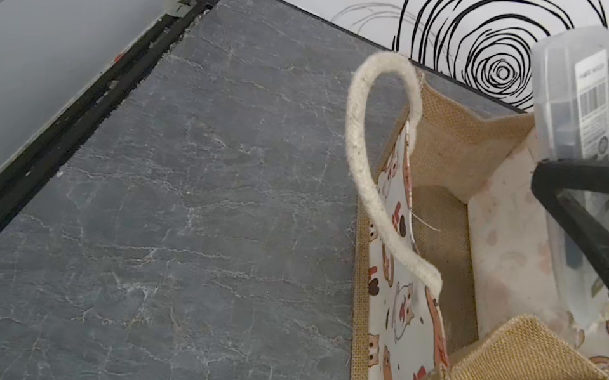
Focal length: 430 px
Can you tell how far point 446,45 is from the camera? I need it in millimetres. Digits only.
574
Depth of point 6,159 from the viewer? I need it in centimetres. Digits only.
46.2
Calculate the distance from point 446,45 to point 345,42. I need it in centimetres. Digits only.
14.5
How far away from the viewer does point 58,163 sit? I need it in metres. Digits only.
0.425
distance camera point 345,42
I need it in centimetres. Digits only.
56.6
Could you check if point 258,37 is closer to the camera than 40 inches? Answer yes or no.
Yes.
